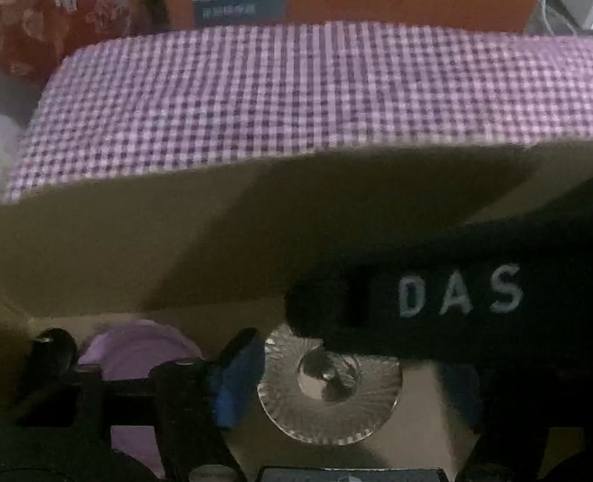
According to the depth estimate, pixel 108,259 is 7.5 in from the camera.
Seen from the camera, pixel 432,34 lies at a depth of 12.2 in.
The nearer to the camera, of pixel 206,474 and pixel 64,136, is pixel 206,474.
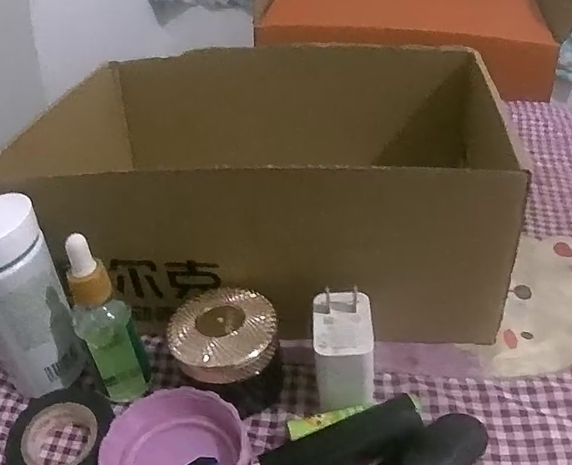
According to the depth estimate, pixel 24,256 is 10.2 in from the camera.
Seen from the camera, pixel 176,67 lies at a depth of 17.6 in.
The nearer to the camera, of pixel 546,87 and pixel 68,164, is pixel 68,164.
